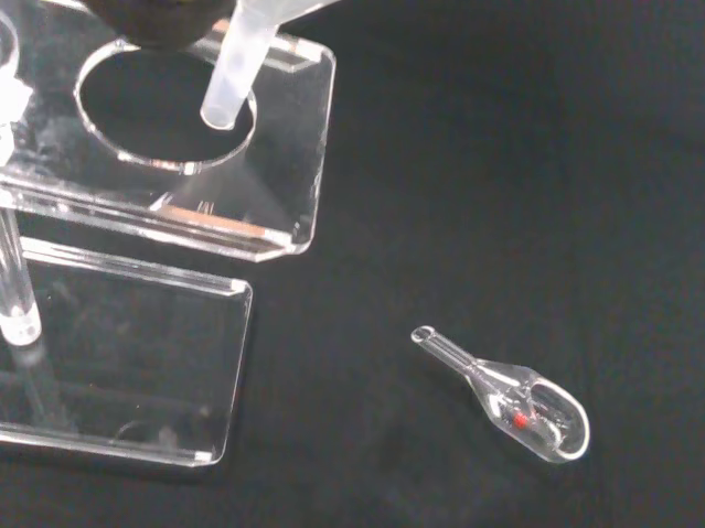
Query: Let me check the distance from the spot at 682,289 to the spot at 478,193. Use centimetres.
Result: roughly 15.1 centimetres
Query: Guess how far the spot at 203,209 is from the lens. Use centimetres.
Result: roughly 16.8 centimetres
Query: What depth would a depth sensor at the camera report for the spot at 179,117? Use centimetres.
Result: roughly 40.7 centimetres
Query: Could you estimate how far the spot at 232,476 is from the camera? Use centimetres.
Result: roughly 31.2 centimetres
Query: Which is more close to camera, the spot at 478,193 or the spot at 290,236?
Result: the spot at 290,236
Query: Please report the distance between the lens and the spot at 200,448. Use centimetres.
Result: roughly 31.5 centimetres
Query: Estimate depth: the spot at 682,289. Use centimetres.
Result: roughly 45.1 centimetres
